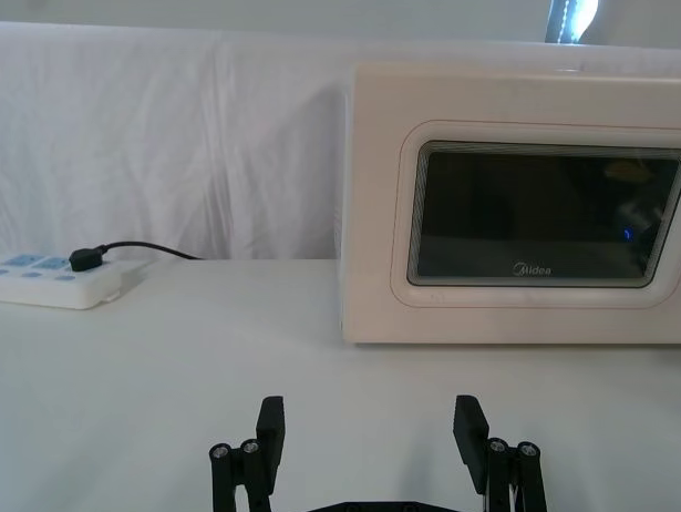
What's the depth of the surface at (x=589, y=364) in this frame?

16.0 in

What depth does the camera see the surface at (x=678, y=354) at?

16.8 in

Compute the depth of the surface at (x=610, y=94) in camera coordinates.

13.1 in

